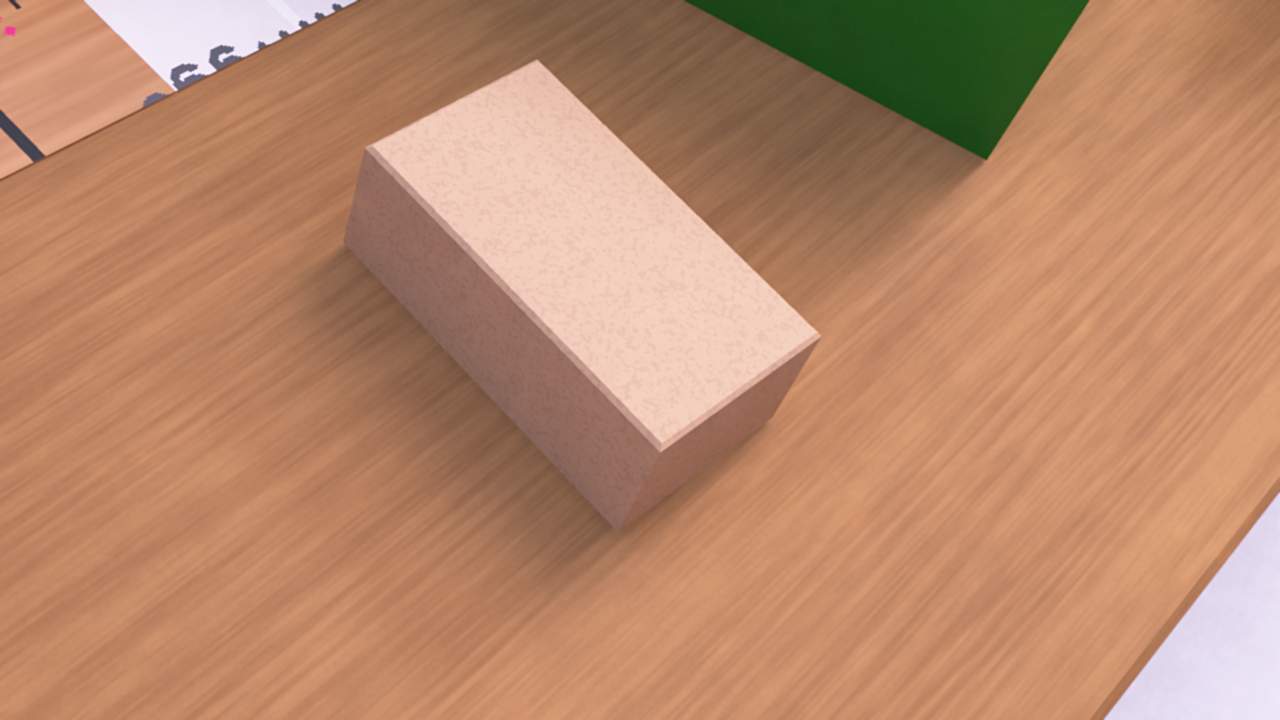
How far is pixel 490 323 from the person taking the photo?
289mm

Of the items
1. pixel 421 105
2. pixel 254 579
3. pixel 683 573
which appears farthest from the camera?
pixel 421 105

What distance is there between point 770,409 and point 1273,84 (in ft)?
0.55

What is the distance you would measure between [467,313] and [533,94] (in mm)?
40

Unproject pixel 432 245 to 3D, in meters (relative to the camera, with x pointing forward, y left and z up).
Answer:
(0.290, 0.033, 0.018)

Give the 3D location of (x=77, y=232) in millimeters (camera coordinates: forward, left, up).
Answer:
(297, 91, 21)

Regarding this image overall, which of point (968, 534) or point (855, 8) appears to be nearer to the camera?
point (968, 534)

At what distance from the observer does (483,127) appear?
0.981ft

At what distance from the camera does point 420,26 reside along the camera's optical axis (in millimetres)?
345

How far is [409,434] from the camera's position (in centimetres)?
29.3

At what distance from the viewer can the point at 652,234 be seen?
296 mm

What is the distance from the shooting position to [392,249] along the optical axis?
11.79 inches

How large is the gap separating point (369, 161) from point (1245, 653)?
1.00m

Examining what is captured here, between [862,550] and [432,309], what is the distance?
8.1 centimetres

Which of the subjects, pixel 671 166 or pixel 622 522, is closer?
pixel 622 522

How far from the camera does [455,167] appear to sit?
0.960ft

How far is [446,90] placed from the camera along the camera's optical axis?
0.34m

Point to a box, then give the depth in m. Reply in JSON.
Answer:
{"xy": [575, 289], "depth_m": 0.285}
